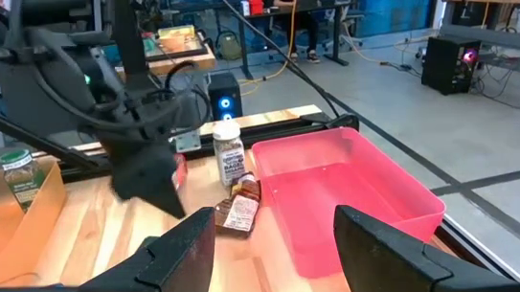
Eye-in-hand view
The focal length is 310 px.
required lateral move for the white bottle at pixel 227,151:
left
the white bottle at pixel 227,151 offset from fingertips along pointing direction (cm):
40.2
